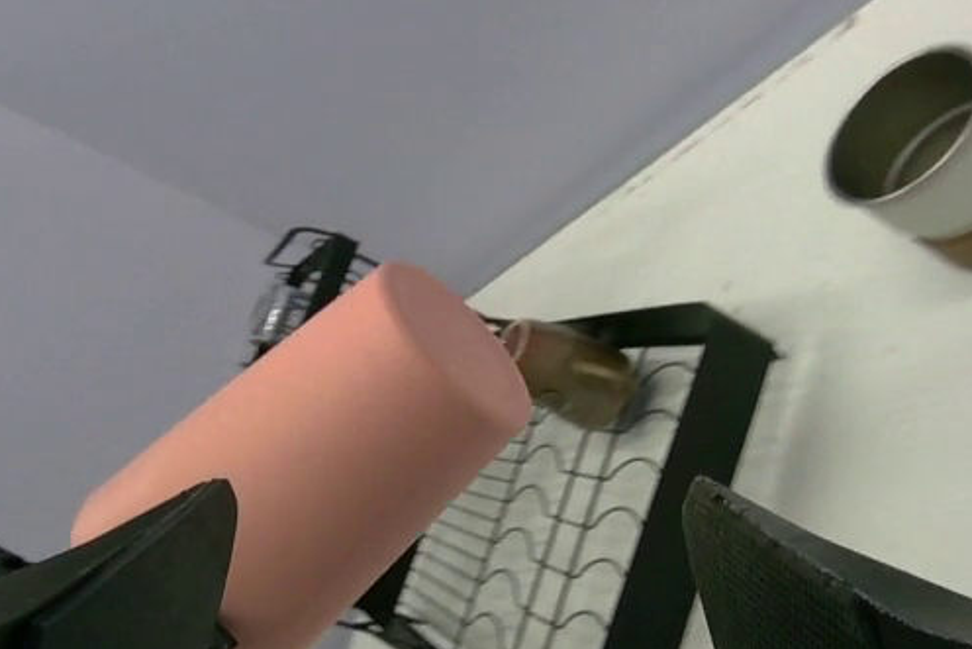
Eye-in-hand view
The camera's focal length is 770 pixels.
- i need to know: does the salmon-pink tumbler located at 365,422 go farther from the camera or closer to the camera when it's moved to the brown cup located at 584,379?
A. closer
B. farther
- B
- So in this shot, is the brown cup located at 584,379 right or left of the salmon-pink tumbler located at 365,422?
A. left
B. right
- B
